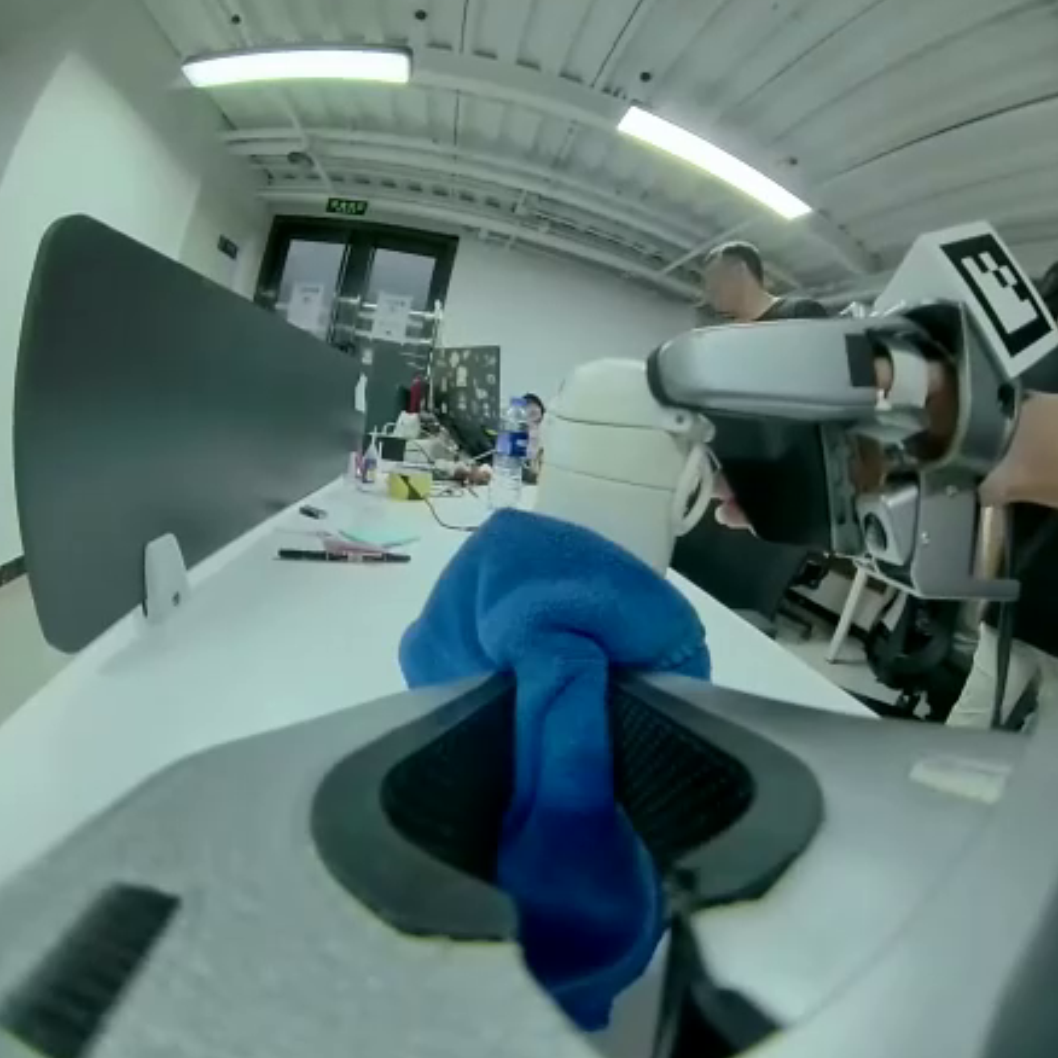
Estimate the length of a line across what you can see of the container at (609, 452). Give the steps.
True size: about 7.0 cm
Opposite edges: (549, 415), (709, 494)
Size in the image = sqrt((709 - 549)^2 + (494 - 415)^2) = 178 px
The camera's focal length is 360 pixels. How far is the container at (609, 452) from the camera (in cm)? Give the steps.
Distance = focal length * true size / size in the image = 360 * 7.0 / 178 = 14.2 cm
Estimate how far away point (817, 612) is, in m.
2.38
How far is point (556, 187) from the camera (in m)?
2.26
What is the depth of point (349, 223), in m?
2.87
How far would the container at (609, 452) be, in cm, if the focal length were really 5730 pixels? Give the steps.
Distance = focal length * true size / size in the image = 5730 * 7.0 / 178 = 225.3 cm
